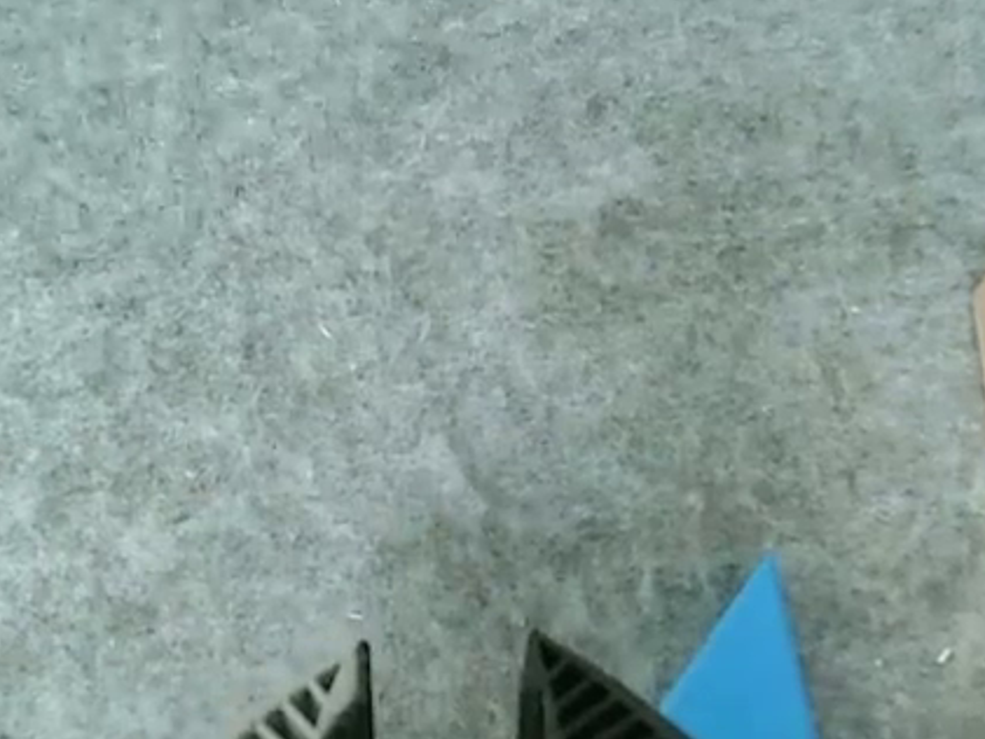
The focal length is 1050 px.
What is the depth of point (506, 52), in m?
0.214
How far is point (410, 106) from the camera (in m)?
0.212
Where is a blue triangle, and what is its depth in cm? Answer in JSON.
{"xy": [738, 700], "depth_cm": 16.3}
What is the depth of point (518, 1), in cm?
21.7
